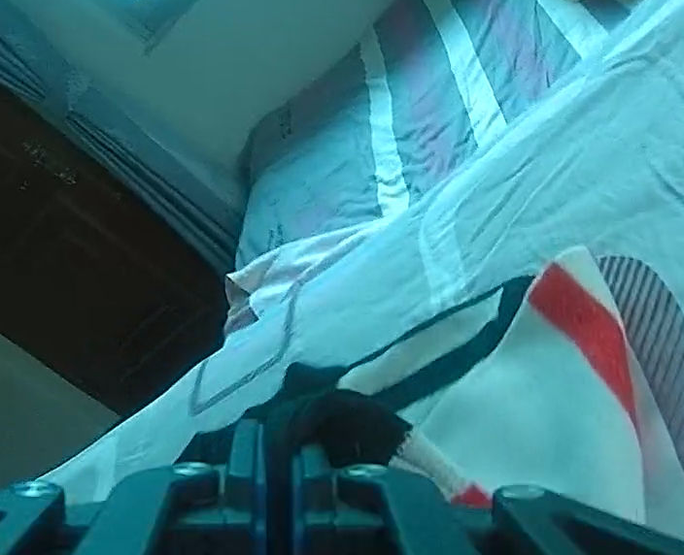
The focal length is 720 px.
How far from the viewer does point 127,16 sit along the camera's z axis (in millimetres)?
1809

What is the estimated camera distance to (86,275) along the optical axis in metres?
2.264

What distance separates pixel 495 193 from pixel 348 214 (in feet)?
2.701

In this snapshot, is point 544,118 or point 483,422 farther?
point 544,118

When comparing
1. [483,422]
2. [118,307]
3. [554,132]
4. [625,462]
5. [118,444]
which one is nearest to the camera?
[625,462]

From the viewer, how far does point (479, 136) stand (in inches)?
41.81

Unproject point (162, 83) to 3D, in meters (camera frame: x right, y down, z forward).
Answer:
(-0.487, -0.534, 1.905)

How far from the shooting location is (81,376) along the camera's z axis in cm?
250.6

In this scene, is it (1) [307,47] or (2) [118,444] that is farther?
(1) [307,47]

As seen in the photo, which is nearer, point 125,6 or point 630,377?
point 630,377

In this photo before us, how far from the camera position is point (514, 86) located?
1081 millimetres

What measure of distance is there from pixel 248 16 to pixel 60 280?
108.2cm

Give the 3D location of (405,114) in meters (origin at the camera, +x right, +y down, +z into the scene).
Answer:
(0.121, -0.305, 1.332)

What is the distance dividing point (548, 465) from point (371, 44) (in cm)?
163.5

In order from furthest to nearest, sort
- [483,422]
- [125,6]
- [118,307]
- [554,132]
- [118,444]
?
[118,307] → [125,6] → [118,444] → [554,132] → [483,422]

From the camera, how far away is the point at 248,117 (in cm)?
196.1

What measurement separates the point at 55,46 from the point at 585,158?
181.0cm

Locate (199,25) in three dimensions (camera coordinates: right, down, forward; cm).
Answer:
(-37.2, -67.3, 182.9)

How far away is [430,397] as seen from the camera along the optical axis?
329 mm

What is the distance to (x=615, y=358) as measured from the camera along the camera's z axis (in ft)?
0.821

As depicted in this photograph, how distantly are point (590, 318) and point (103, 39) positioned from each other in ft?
6.065

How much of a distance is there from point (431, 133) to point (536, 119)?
0.801m

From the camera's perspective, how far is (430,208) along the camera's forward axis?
45.0cm
